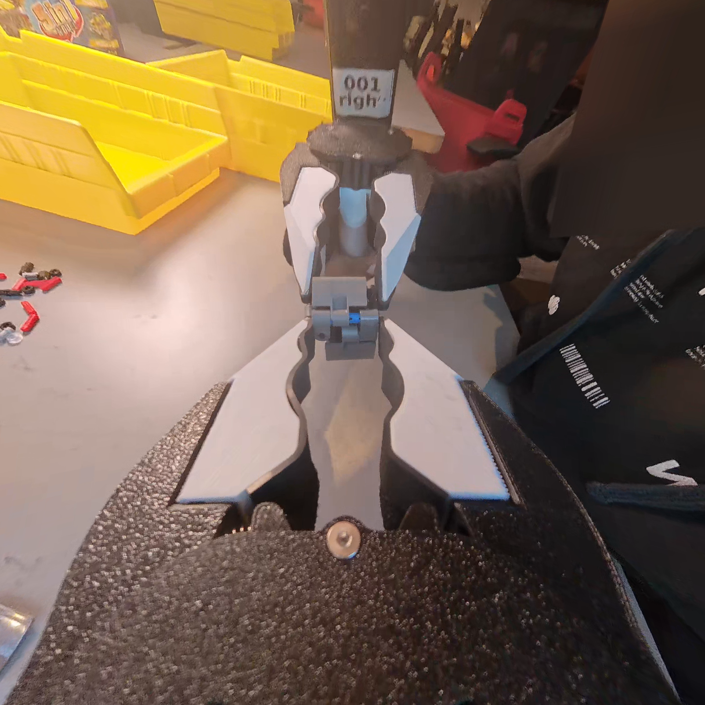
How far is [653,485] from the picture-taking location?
15.3 cm

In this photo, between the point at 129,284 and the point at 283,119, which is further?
the point at 283,119

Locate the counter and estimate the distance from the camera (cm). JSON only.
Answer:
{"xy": [152, 381], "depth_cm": 21.8}

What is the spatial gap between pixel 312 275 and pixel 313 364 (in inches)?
4.60

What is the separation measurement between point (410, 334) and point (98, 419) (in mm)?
257

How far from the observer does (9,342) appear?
0.216m

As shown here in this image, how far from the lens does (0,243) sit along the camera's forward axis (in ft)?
0.907

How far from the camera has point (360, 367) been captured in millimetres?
261

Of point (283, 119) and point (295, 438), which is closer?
point (295, 438)

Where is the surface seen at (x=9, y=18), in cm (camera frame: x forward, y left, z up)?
(37.1, 43.1, 41.9)

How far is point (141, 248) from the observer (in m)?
0.308

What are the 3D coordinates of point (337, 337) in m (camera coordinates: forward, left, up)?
(0.138, 0.007, 0.007)

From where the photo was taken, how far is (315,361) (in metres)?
0.256

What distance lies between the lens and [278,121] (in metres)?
0.391

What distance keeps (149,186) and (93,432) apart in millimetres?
242

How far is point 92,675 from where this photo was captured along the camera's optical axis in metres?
0.038

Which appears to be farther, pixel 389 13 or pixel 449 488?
pixel 389 13

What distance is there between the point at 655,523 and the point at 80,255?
0.479 m
